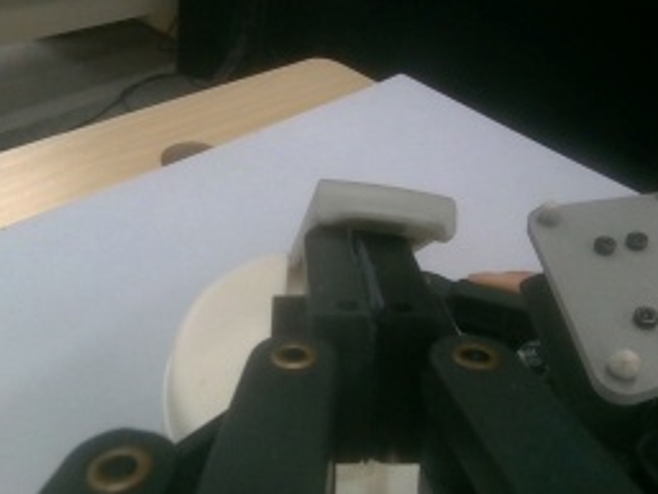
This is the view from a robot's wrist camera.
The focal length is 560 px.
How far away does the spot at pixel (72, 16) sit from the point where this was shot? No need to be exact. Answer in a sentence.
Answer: In camera coordinates, the spot at pixel (72, 16) has a depth of 139 centimeters.
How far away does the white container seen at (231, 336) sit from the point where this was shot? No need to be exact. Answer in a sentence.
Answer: In camera coordinates, the white container seen at (231, 336) has a depth of 14 centimeters.
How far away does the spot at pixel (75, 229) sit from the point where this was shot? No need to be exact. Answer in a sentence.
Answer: In camera coordinates, the spot at pixel (75, 229) has a depth of 32 centimeters.
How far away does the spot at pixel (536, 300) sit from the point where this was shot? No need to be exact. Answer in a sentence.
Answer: In camera coordinates, the spot at pixel (536, 300) has a depth of 13 centimeters.
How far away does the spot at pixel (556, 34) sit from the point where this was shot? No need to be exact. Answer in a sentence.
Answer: In camera coordinates, the spot at pixel (556, 34) has a depth of 75 centimeters.
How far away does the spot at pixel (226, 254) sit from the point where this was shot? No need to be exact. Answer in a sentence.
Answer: In camera coordinates, the spot at pixel (226, 254) has a depth of 32 centimeters.
